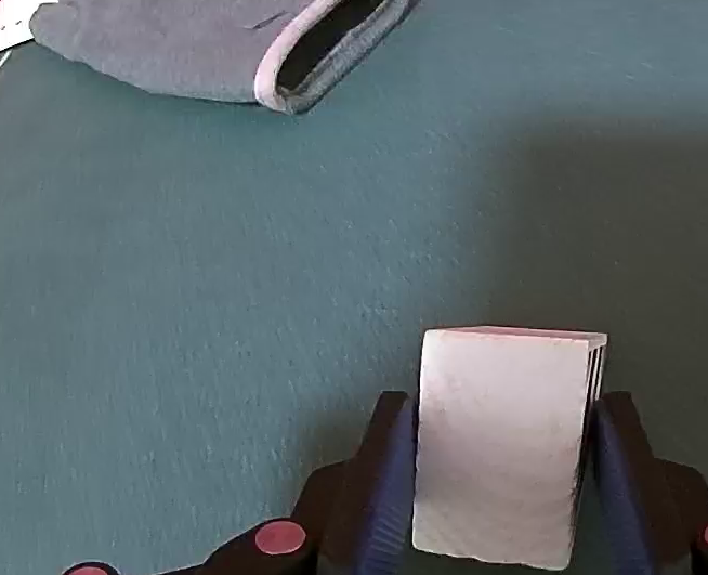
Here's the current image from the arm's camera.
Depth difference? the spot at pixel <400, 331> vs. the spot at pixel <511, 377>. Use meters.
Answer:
0.050 meters more distance.
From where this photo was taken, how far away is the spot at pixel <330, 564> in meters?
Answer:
Around 0.080 meters.
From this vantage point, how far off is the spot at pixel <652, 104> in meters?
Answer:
I'd say 0.196 meters.
